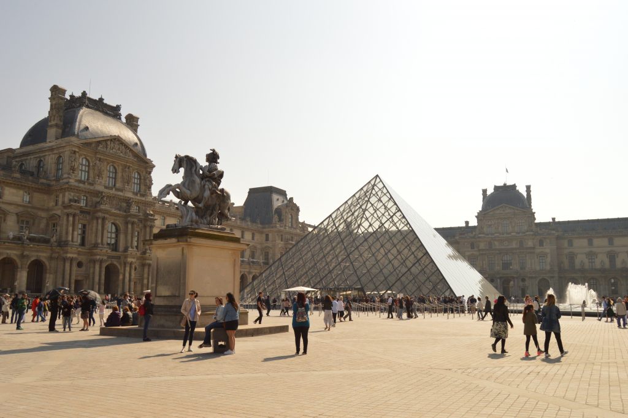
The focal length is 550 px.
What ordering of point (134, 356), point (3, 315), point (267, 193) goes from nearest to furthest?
point (134, 356)
point (3, 315)
point (267, 193)

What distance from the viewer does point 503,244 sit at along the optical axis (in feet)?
240

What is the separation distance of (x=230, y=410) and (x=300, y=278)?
92.8 feet

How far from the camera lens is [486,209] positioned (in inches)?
2970

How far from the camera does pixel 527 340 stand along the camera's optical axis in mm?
9539

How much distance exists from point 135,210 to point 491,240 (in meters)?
48.0

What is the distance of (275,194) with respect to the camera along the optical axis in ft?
231

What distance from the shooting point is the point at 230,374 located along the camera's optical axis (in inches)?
264

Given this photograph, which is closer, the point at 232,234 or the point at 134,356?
the point at 134,356

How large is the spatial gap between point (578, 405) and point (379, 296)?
2527cm

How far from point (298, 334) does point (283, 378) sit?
2347 mm

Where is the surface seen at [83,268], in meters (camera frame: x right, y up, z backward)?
(-17.18, -4.43, -41.03)

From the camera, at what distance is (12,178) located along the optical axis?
38250 mm

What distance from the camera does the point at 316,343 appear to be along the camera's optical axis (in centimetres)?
1076

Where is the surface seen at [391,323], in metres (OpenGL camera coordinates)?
(2.64, -3.88, -18.77)

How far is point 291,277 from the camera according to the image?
33344 millimetres

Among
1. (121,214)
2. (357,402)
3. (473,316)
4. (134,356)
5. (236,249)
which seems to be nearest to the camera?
(357,402)

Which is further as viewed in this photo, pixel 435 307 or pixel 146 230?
pixel 146 230

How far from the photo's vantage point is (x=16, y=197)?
38688 millimetres

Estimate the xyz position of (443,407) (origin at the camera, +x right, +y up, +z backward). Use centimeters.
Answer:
(118, -180, -502)

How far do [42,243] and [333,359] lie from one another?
3595 cm

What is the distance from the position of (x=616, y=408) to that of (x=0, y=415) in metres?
5.33

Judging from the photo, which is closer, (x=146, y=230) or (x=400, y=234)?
(x=400, y=234)
